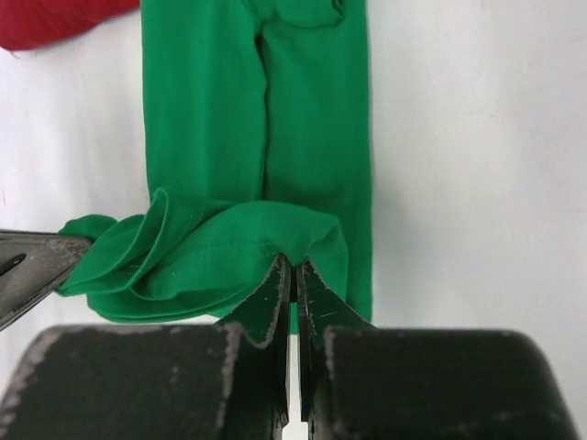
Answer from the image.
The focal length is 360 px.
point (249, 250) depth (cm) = 16.1
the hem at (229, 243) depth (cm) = 16.8
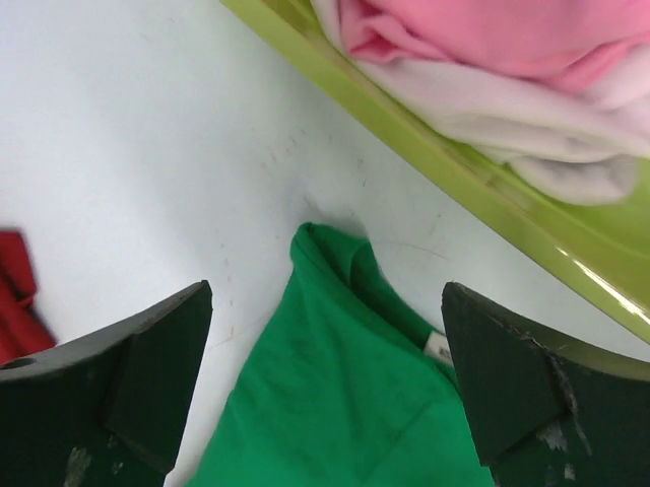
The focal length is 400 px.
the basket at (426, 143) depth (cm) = 12.8
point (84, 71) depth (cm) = 23.3
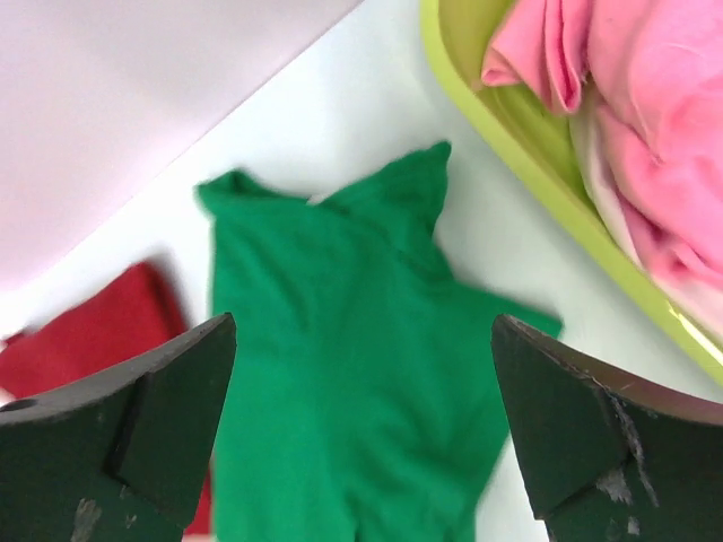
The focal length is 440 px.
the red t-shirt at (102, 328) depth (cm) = 35.9
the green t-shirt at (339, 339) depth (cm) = 29.6
